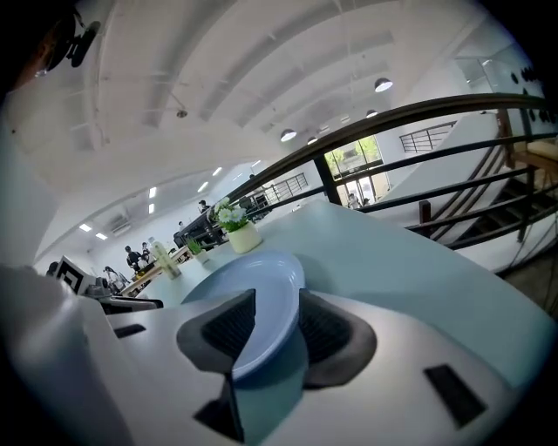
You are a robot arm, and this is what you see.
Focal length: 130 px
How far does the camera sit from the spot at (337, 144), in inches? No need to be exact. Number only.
20
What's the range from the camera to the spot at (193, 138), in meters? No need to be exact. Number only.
2.70
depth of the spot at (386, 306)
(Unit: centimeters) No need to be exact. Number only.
10
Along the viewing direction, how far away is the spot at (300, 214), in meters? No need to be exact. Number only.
0.53
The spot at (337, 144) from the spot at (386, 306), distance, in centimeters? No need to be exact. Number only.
64
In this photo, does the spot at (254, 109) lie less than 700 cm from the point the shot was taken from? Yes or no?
Yes
